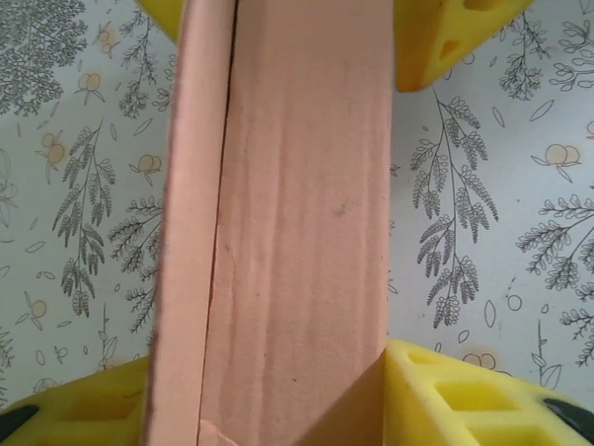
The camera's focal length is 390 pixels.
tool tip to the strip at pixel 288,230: 0.035m
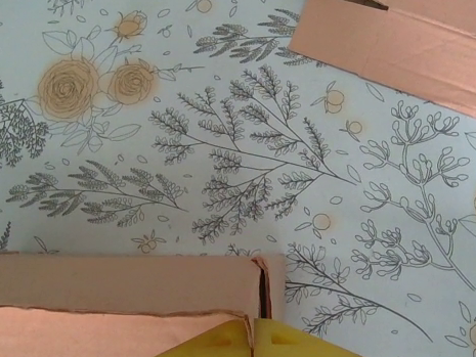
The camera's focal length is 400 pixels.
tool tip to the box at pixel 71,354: 0.050m
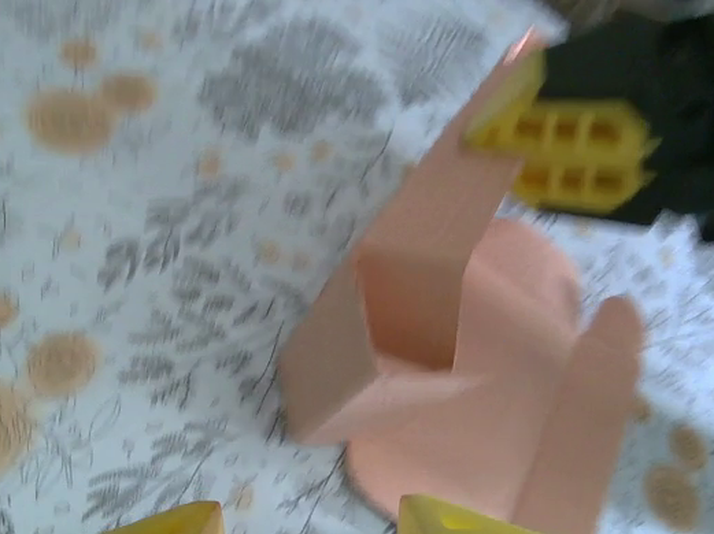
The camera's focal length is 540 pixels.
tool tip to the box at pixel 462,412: 0.210m
